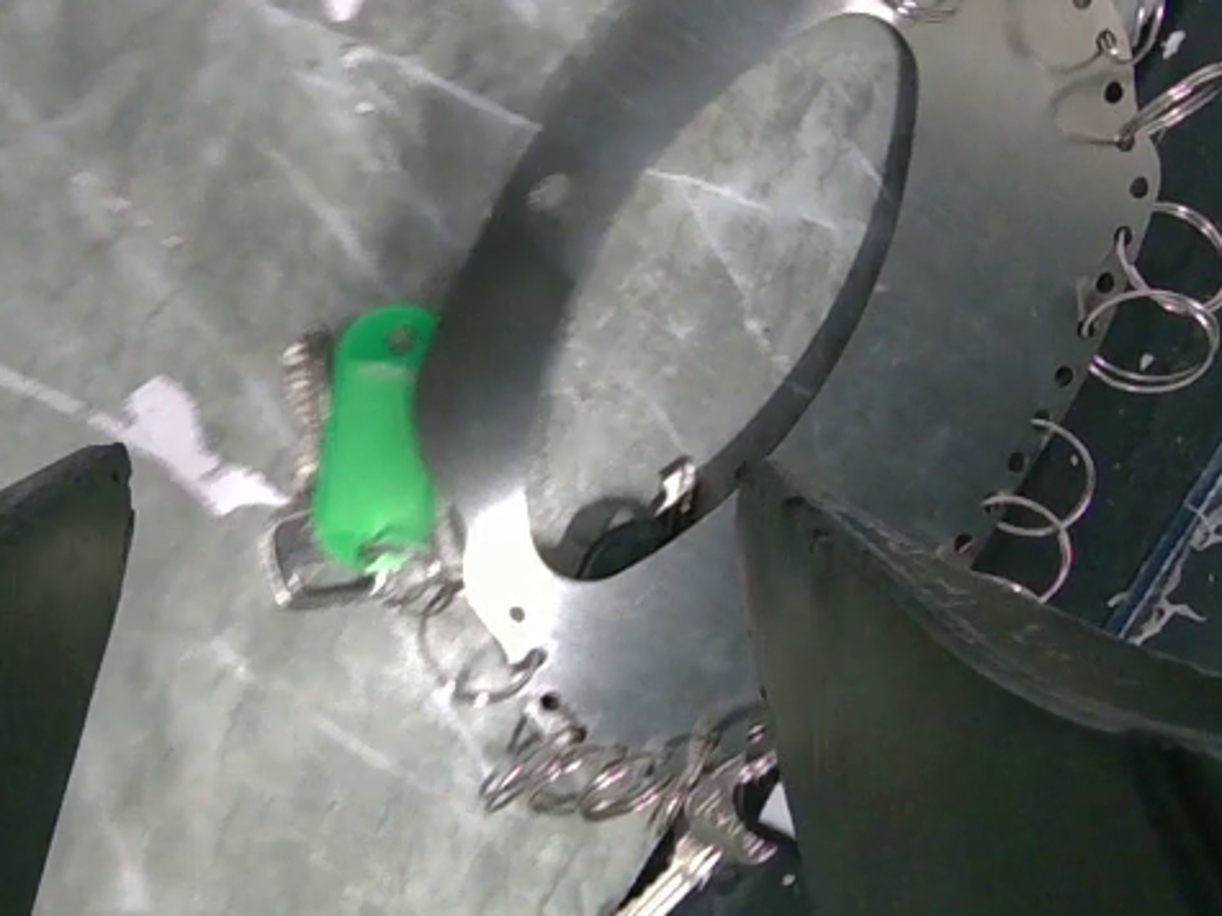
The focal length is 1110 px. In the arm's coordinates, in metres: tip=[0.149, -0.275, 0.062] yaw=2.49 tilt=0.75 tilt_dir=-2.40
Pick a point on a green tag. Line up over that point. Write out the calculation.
Green tag: at (369, 492)
Going straight down, the gripper lands at: (398, 401)
Offset right in the picture ≈ -0.006 m
Offset up in the picture ≈ -0.016 m
Picture right, in the arm's axes = (cos(yaw), sin(yaw)) = (cos(2.49), sin(2.49)) = (-0.795, 0.606)
Picture up, in the arm's axes = (-sin(yaw), cos(yaw)) = (-0.606, -0.795)
Move = offset right × picture right + offset up × picture up = -0.006 × (-0.795, 0.606) + (-0.016) × (-0.606, -0.795) = (0.014, 0.009) m
Target = tip + move = (0.149, -0.275) + (0.014, 0.009) = (0.163, -0.266) m
Length of the move = √(0.014² + 0.009²) = 0.017 m
Lined up before the move (within 0.02 m)? 0.017 < 0.02, so yes
